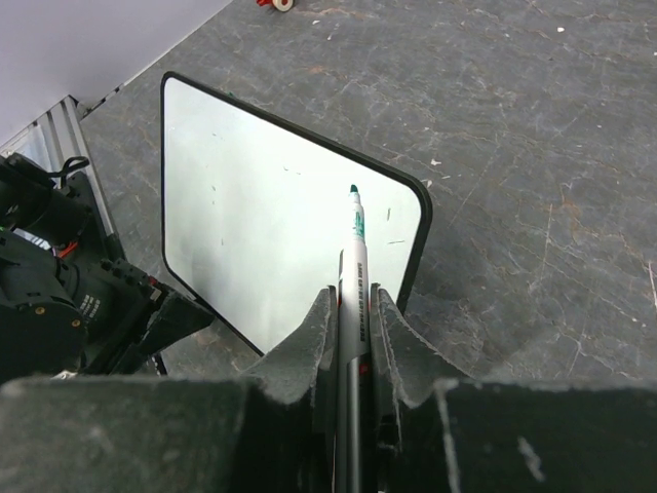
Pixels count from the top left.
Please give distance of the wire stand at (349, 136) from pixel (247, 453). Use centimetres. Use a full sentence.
I can't answer that: there isn't a wire stand in the photo.
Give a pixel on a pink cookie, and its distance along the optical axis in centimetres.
I can't spot any pink cookie.
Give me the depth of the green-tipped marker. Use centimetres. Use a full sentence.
In camera coordinates, the green-tipped marker has a depth of 15.1 cm.
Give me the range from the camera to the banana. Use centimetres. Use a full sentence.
I don't see a banana.
